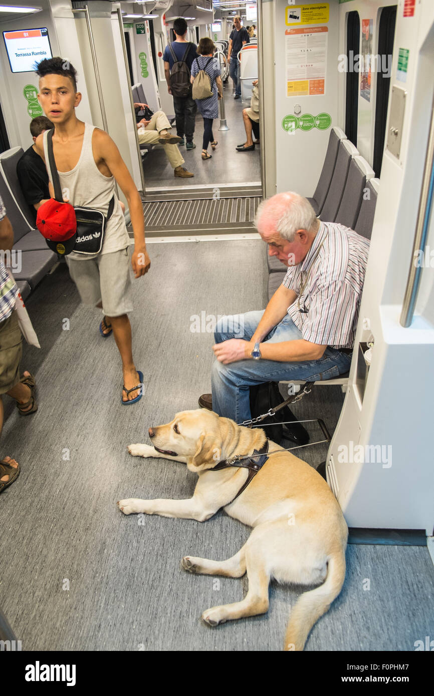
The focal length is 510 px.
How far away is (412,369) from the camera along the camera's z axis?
203 centimetres

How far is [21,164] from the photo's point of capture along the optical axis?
17.0ft

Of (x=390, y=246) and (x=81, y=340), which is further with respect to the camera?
(x=81, y=340)

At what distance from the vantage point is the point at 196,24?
14.0 metres

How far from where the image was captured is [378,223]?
2.15 meters

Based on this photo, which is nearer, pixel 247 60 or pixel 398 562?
pixel 398 562

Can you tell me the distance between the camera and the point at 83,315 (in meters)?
4.95

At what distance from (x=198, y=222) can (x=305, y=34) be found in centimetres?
246

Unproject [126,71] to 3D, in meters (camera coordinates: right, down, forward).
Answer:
(-1.21, -3.72, 6.84)

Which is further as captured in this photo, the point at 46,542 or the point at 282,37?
the point at 282,37

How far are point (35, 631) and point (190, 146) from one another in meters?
9.89

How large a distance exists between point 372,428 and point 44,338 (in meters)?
3.30

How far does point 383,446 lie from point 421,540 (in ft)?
2.15

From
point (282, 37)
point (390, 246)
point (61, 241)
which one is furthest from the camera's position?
point (282, 37)

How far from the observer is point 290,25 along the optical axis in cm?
558

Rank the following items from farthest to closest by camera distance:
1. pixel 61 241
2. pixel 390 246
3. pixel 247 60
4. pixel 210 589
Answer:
pixel 247 60
pixel 61 241
pixel 210 589
pixel 390 246

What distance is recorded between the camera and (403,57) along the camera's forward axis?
5.93 ft

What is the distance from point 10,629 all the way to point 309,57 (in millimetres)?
6027

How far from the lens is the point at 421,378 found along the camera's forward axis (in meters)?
2.05

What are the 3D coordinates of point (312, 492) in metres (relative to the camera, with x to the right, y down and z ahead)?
(0.45, 0.68, 2.39)

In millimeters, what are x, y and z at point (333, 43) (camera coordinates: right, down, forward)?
(1286, -3375, 5645)

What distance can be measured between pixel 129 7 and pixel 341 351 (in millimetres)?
9464

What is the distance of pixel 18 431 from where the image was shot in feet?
11.5
